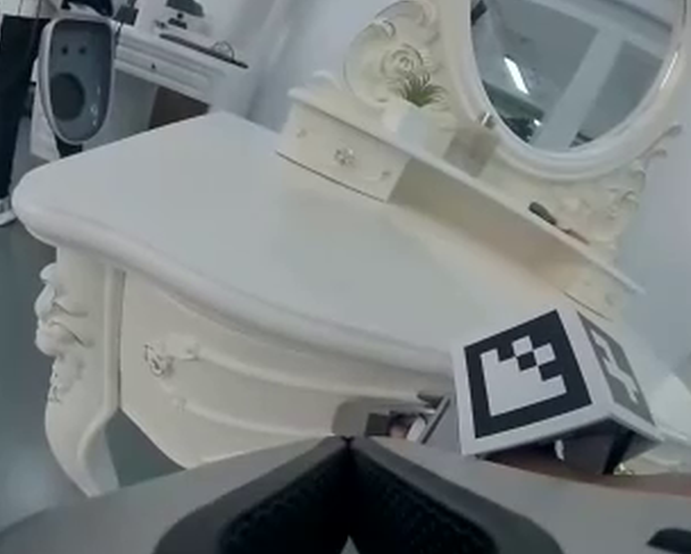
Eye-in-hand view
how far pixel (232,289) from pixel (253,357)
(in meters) 0.058 m
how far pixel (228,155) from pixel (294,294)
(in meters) 0.244 m
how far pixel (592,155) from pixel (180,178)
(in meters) 0.691 m
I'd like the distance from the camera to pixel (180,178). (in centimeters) 28.2 cm
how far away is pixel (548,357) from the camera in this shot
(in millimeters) 136 mm
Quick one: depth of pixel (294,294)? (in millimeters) 223 mm
